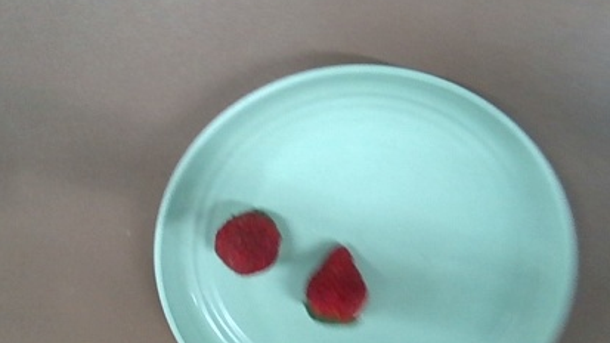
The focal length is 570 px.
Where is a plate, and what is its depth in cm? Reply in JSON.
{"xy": [452, 158], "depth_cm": 27.0}
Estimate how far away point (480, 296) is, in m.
0.29
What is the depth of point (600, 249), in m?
0.29
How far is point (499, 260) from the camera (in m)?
0.28
